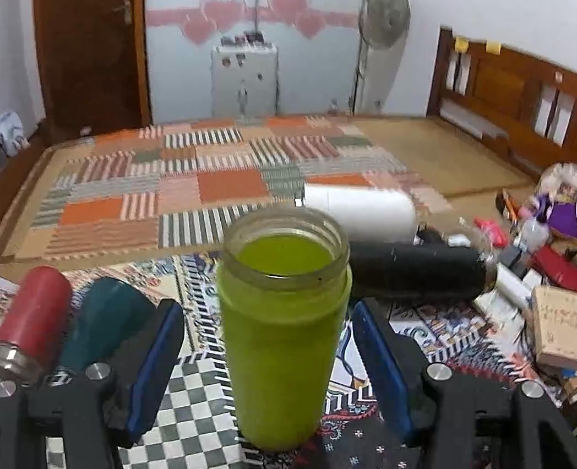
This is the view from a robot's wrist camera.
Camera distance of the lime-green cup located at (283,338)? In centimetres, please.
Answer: Approximately 13.1cm.
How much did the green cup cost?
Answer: The photo can't show what the green cup cost.
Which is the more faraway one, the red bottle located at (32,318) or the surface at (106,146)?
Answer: The surface at (106,146).
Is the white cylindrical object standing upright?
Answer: No, it is lying on its side.
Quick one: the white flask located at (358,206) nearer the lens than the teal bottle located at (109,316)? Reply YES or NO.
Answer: NO.
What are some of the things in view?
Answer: Cups or tumblers, patterned cloth, a fan, a wooden bench-like frame and gripper fingers.
